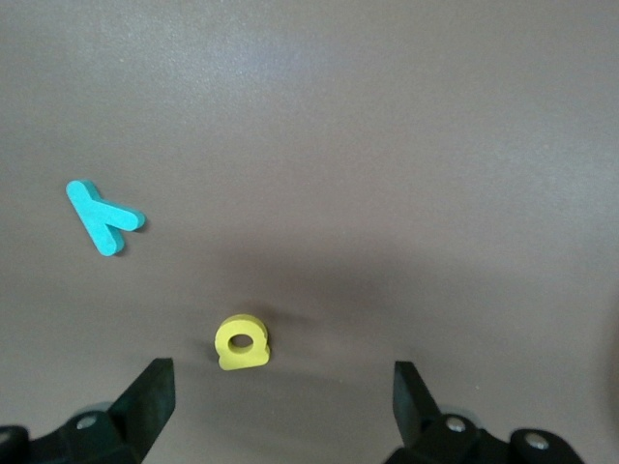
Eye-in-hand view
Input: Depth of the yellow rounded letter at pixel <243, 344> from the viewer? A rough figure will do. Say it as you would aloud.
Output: One hundred eighty-six millimetres
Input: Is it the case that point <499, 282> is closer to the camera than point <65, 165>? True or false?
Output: False
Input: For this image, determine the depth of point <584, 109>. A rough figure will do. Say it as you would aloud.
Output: One hundred eighty millimetres
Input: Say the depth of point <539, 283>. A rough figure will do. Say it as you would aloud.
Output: One hundred ninety-four millimetres
